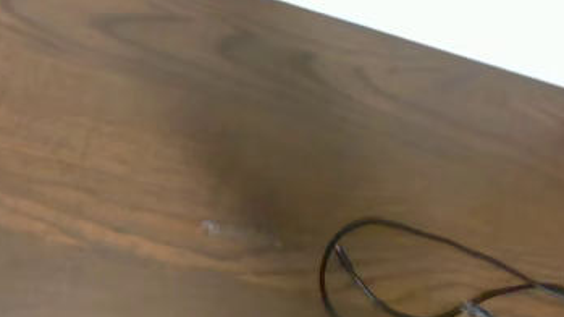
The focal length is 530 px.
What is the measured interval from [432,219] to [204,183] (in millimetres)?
260

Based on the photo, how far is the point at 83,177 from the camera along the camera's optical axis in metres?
0.49

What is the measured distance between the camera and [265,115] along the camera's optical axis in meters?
0.59

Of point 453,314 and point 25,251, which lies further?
point 453,314

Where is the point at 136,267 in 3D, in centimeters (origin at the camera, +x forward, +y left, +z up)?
(46.8, 13.5, -10.1)

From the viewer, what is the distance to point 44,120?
49.6 centimetres

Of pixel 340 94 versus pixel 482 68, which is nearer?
pixel 340 94

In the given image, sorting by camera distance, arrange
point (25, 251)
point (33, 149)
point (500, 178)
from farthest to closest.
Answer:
point (500, 178) > point (33, 149) > point (25, 251)

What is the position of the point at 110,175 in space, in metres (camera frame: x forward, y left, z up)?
(0.496, 0.167, -0.016)

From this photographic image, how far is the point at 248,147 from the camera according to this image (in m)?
0.56

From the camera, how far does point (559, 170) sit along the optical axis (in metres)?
0.70

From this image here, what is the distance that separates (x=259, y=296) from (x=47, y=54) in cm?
32.9

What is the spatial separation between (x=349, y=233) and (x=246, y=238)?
0.11 m

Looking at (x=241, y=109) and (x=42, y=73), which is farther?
(x=241, y=109)

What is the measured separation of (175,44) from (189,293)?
0.910 feet

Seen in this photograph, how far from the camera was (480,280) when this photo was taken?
1.944 feet

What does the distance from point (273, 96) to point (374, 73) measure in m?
0.14

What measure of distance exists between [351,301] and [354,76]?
0.889ft

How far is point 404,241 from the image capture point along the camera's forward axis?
580mm

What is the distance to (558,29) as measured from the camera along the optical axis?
2.224 feet

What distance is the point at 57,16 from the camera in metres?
0.55

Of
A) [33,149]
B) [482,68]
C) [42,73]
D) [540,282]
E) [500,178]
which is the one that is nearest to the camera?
[33,149]

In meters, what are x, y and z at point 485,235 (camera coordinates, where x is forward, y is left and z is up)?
(0.621, -0.228, -0.088)
